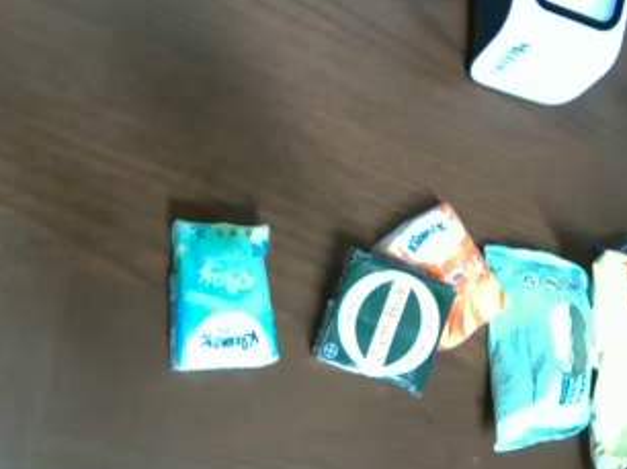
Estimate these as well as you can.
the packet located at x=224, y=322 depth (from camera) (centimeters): 33.0
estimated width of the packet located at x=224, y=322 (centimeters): 4.9
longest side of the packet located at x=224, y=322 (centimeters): 7.2
